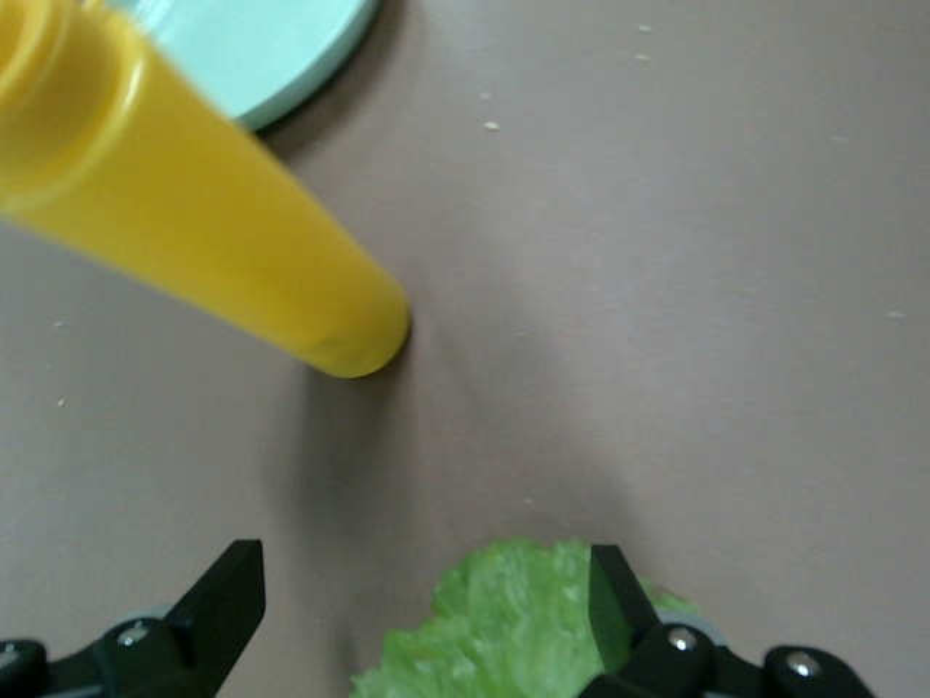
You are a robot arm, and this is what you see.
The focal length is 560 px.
Query: Which direction, left or right from the camera's perspective, does the crinkled green lettuce leaf at pixel x=504, y=633 travel if someone pushes it directly toward the yellow squeeze bottle at pixel x=124, y=167?
Result: Left.
Query: Which is safer from a crop that removes the top part of the photo, the yellow squeeze bottle at pixel x=124, y=167 or the crinkled green lettuce leaf at pixel x=504, y=633?
Result: The crinkled green lettuce leaf.
Query: If a sideways scanning beam hits the yellow squeeze bottle at pixel x=124, y=167 after the crinkled green lettuce leaf at pixel x=504, y=633, is it travelling toward the right or left?
Result: Left.
